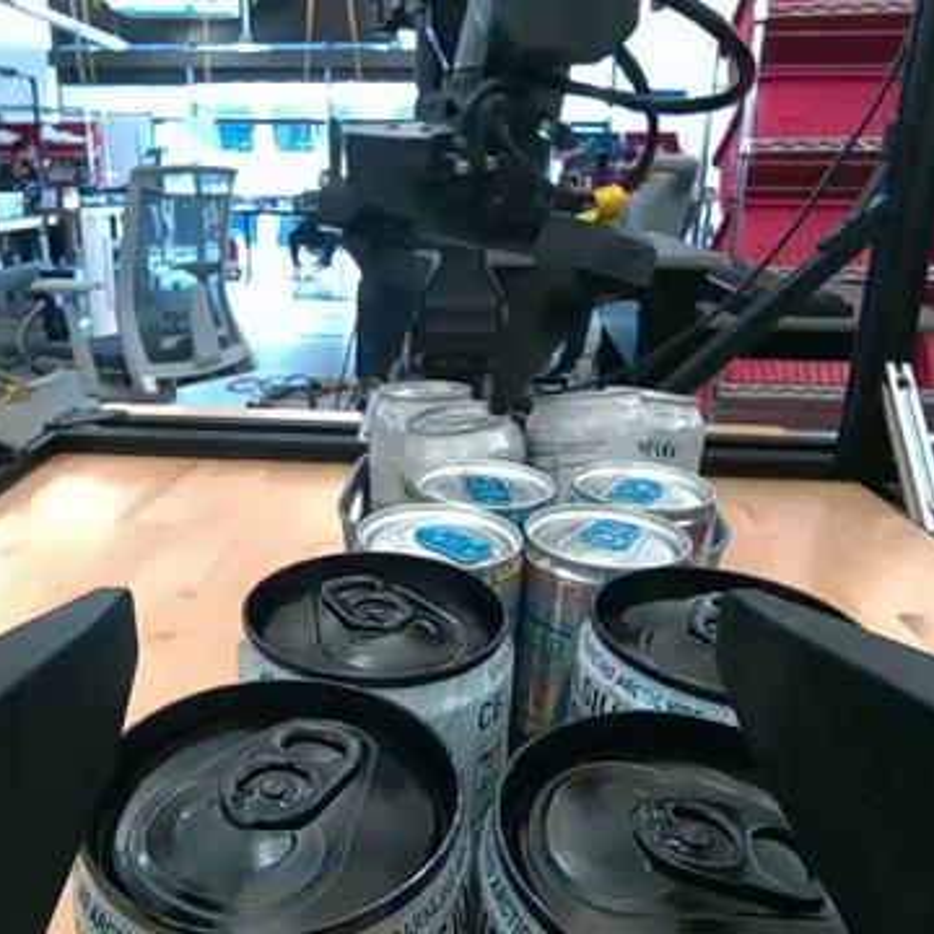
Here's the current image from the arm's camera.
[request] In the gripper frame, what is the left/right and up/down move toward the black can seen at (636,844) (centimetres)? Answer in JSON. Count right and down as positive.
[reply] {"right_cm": 3.0, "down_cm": 3.9}
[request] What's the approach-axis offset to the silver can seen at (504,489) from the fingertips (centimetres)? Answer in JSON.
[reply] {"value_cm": 19.6}
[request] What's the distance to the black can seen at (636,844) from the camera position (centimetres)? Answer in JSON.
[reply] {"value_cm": 12.5}
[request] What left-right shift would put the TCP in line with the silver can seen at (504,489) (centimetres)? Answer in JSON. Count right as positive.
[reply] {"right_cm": 3.9}
